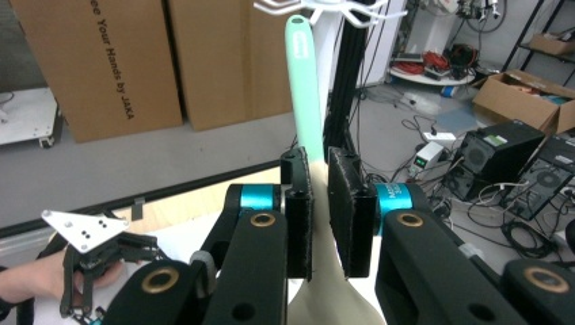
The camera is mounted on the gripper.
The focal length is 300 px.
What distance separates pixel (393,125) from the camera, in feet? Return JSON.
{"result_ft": 6.9}
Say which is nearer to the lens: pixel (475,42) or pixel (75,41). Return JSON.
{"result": "pixel (75,41)"}
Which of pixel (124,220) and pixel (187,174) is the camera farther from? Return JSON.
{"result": "pixel (187,174)"}
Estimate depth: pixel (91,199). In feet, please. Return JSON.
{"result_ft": 4.6}
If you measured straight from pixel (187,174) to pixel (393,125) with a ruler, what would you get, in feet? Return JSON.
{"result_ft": 4.7}
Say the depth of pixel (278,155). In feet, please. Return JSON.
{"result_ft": 5.7}
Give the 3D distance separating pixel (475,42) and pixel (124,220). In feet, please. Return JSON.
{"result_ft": 10.5}
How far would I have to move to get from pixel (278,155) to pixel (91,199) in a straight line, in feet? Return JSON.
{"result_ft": 3.2}
